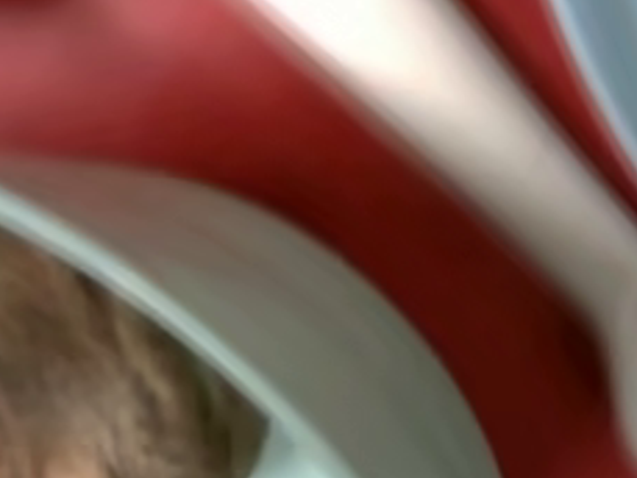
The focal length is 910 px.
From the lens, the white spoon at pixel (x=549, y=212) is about 12.0 cm away.
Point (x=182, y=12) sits 12.4 cm from the camera.
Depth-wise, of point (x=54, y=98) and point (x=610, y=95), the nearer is point (x=610, y=95).
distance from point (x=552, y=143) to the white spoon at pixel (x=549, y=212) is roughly 0.9 cm
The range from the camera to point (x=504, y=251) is 12.6 cm.
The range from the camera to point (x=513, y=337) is 12.9 cm.
